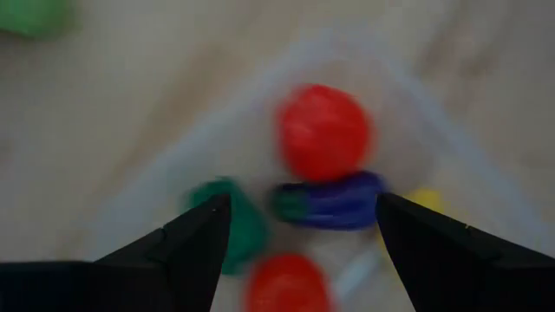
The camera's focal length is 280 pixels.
**Question:** In terms of distance from the camera, does the spot at (x=285, y=149) exceed the spot at (x=507, y=199)?
a. Yes
b. No
**Answer:** b.

**Question:** From where the camera sits, does the spot at (x=35, y=57) lie nearer than the spot at (x=471, y=60)?
a. Yes
b. No
**Answer:** a.

**Question:** Work out how far the spot at (x=423, y=36) is from the camera's viewpoint.
a. 3.9 inches
b. 1.8 inches
c. 8.6 inches
**Answer:** c.

**Question:** I'd like the distance from the camera to the spot at (x=290, y=147).
a. 5.9 inches
b. 8.6 inches
**Answer:** a.

**Question:** the camera and the spot at (x=377, y=279) less than 5 inches apart?
a. Yes
b. No
**Answer:** b.

**Question:** Straight-line distance, the spot at (x=471, y=60) to the spot at (x=290, y=147)?
a. 11.3 inches
b. 7.0 inches
**Answer:** b.

